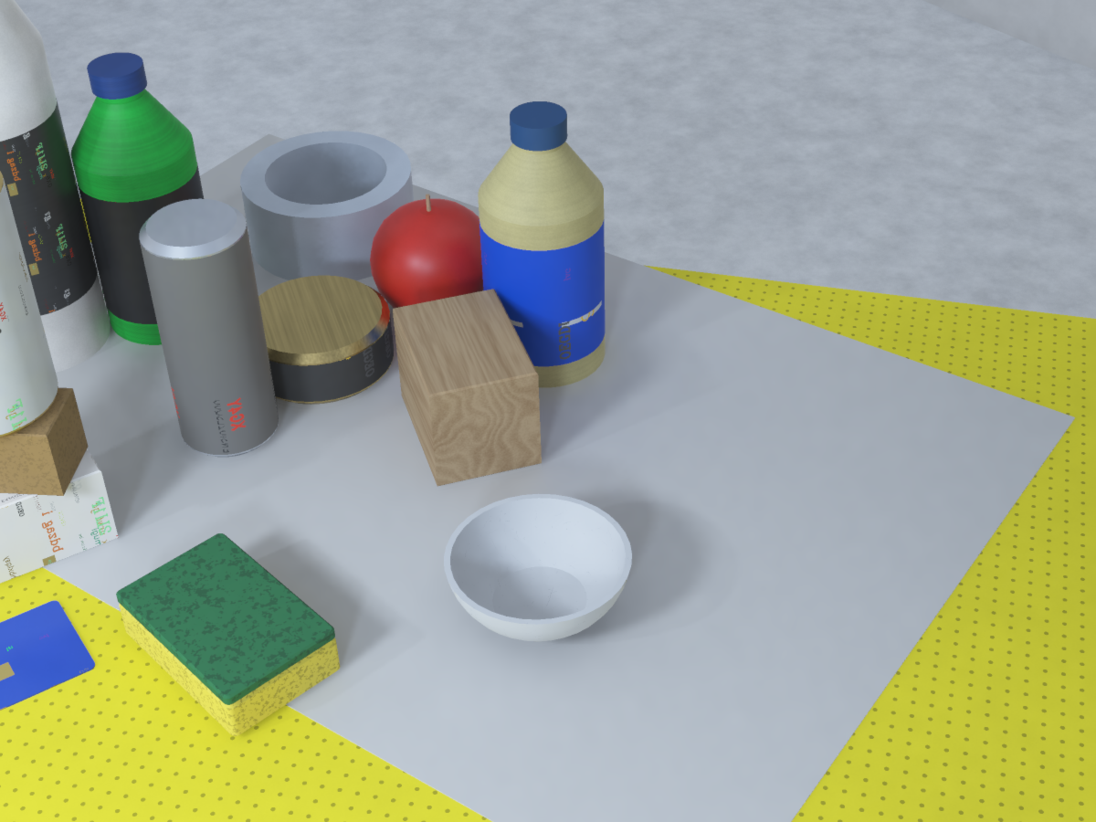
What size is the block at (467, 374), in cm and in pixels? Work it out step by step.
Actual span: about 9.9 cm
Edges: (452, 297), (487, 474)
Span in the image = sqrt((487 - 452)^2 + (474 - 297)^2) = 180 px
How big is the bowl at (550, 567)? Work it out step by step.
Actual span: about 8.7 cm
Edges: (444, 567), (630, 567)
Span in the image = 630 - 444 = 186 px
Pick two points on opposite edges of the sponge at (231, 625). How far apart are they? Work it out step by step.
Actual span: about 6.5 cm
Edges: (177, 682), (277, 579)
Span in the image = sqrt((277 - 177)^2 + (682 - 579)^2) = 144 px
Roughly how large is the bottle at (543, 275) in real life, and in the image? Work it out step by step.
Actual span: about 16.1 cm
Edges: (537, 101), (547, 387)
Span in the image = sqrt((547 - 537)^2 + (387 - 101)^2) = 286 px
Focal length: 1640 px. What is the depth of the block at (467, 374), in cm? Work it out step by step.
Depth = focal length * actual span / span in the image = 1640 * 9.9 / 180 = 90.2 cm
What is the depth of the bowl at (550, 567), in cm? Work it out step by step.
Depth = focal length * actual span / span in the image = 1640 * 8.7 / 186 = 76.7 cm
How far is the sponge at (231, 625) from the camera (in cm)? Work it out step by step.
Depth = focal length * actual span / span in the image = 1640 * 6.5 / 144 = 74.0 cm
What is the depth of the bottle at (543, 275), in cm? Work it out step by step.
Depth = focal length * actual span / span in the image = 1640 * 16.1 / 286 = 92.3 cm
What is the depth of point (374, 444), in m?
0.889
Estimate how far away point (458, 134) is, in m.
3.036
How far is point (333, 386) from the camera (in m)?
0.907
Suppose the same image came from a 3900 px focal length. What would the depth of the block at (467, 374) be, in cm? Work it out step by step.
Depth = focal length * actual span / span in the image = 3900 * 9.9 / 180 = 214.5 cm
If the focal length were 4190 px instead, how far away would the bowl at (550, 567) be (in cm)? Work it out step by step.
Depth = focal length * actual span / span in the image = 4190 * 8.7 / 186 = 196.0 cm
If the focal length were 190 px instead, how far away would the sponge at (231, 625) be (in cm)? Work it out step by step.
Depth = focal length * actual span / span in the image = 190 * 6.5 / 144 = 8.6 cm
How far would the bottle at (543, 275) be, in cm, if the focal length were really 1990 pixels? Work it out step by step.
Depth = focal length * actual span / span in the image = 1990 * 16.1 / 286 = 112.0 cm
